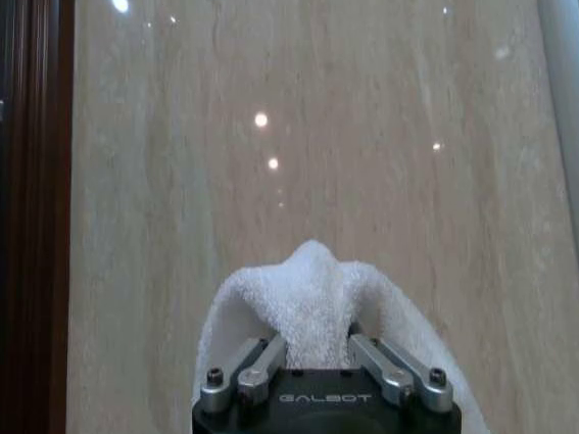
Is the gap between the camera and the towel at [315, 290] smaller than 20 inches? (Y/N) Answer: Y.
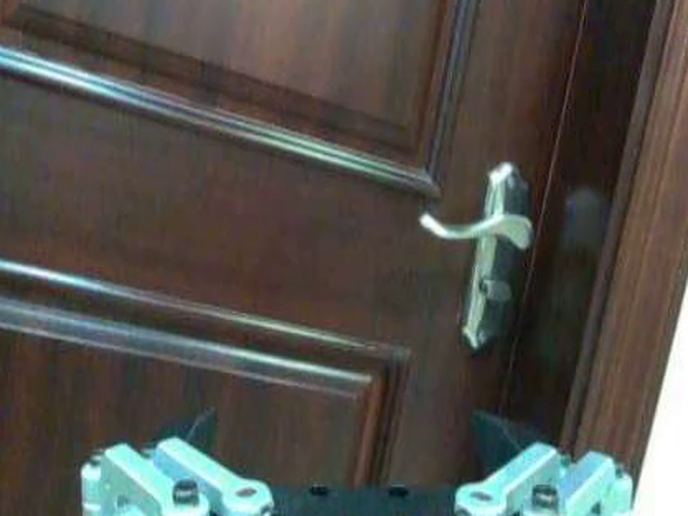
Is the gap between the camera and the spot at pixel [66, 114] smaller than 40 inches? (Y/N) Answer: Y.
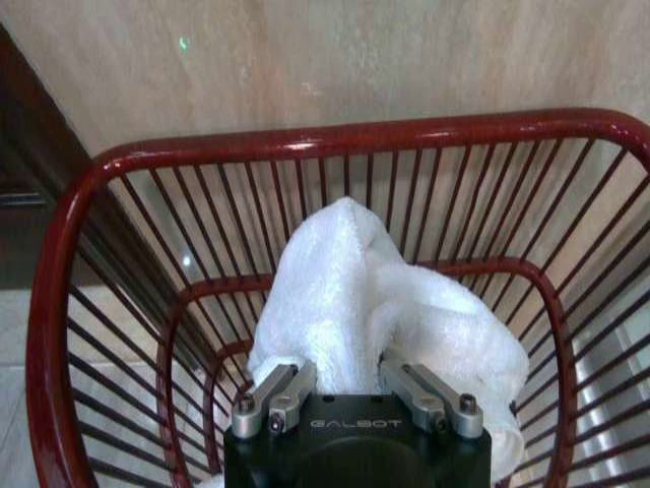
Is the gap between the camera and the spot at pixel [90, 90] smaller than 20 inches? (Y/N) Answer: Y.
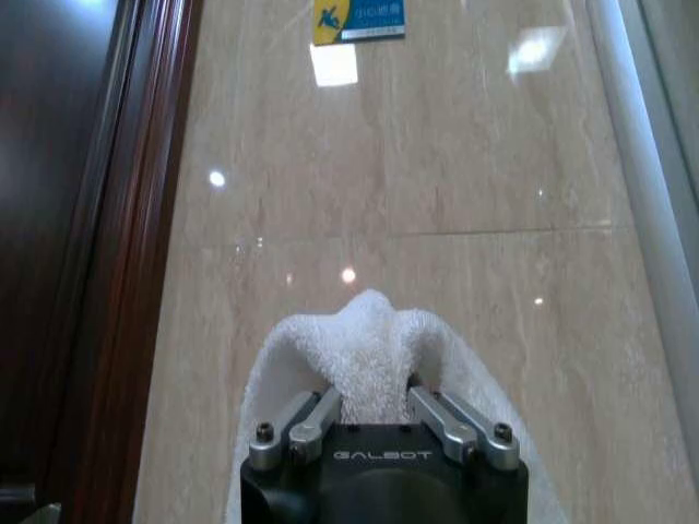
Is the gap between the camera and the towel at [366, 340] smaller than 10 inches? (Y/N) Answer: Y.
